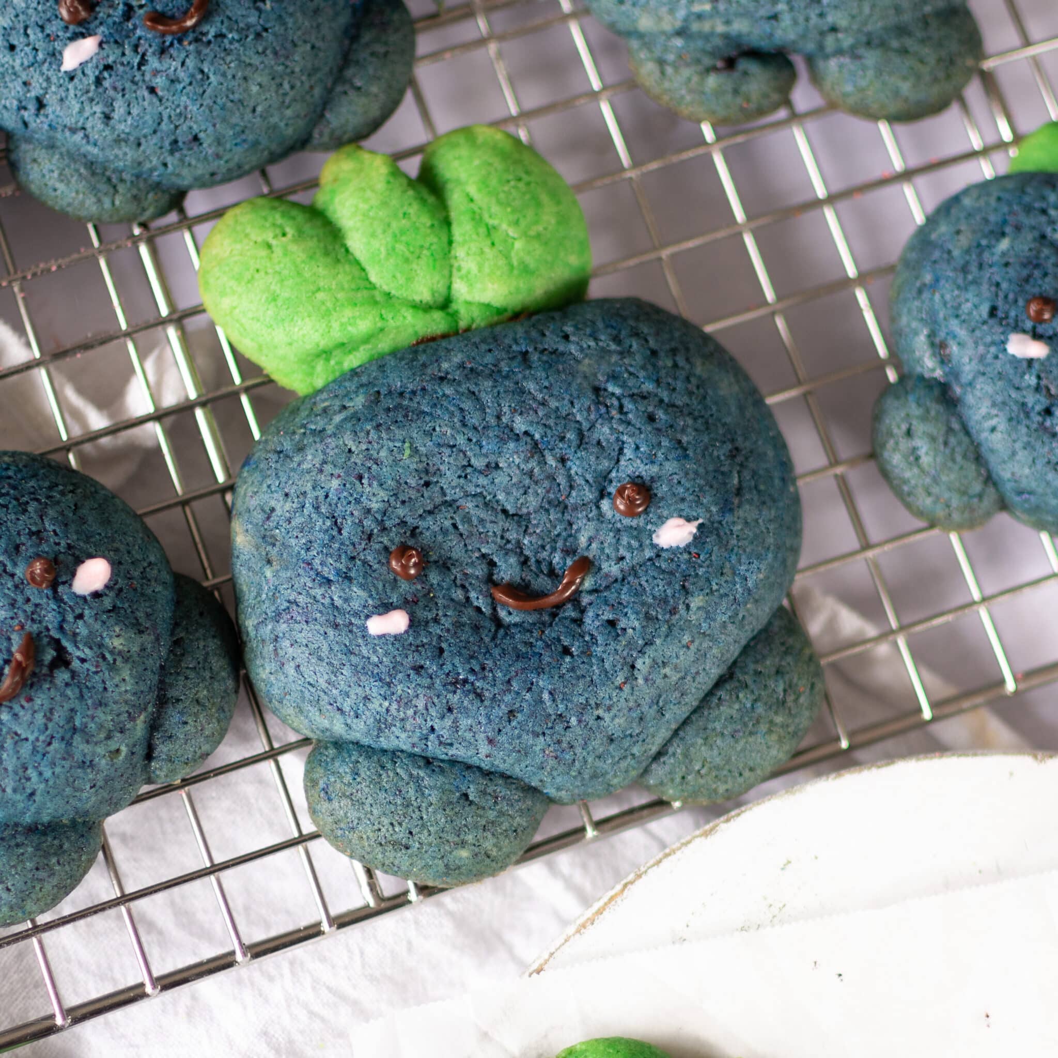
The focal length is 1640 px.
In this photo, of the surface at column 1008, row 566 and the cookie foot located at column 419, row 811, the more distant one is the surface at column 1008, row 566.
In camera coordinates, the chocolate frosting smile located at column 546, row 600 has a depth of 196 millimetres.
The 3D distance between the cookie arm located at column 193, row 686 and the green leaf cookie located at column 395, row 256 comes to 59 millimetres.
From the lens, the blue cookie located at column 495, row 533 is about 200 millimetres away.
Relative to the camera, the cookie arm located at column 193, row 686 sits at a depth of 202 millimetres.
